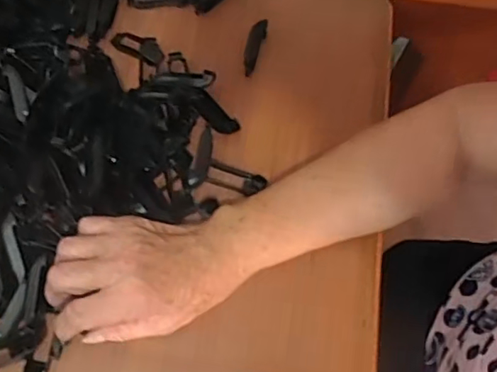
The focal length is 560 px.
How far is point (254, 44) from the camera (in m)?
0.490
